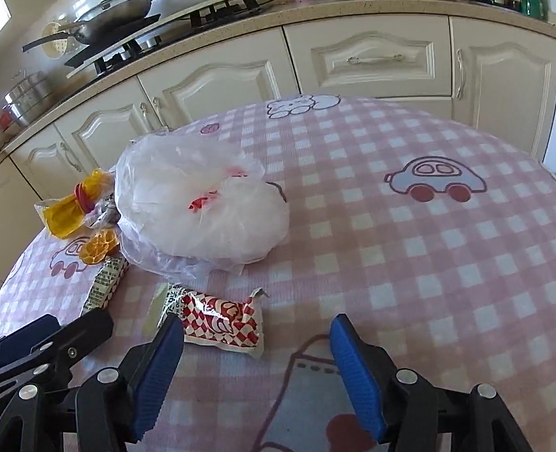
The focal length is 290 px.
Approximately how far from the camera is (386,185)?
0.579 feet

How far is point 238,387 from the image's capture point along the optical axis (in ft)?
0.368

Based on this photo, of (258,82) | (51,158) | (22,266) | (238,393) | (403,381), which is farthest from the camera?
(51,158)

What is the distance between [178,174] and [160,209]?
2.6cm

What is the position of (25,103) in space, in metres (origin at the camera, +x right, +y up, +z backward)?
(-1.239, 0.654, -0.950)

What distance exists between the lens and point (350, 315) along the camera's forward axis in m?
0.125

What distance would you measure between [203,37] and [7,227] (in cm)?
108.1

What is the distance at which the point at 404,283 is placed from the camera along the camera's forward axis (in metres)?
0.128

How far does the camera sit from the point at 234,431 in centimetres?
9.8

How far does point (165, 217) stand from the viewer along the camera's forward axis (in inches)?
5.51

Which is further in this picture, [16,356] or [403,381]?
[16,356]

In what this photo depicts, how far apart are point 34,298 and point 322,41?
0.697 meters

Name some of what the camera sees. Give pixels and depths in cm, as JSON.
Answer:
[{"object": "red-and-white checked packet", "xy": [218, 317], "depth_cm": 12.7}]

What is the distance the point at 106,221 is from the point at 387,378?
0.703 feet

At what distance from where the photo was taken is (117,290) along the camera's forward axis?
17.0cm

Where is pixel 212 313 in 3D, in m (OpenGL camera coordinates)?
(-0.030, -0.041, -0.129)

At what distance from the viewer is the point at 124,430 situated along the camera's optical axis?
0.054 m

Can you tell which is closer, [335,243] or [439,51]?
[335,243]
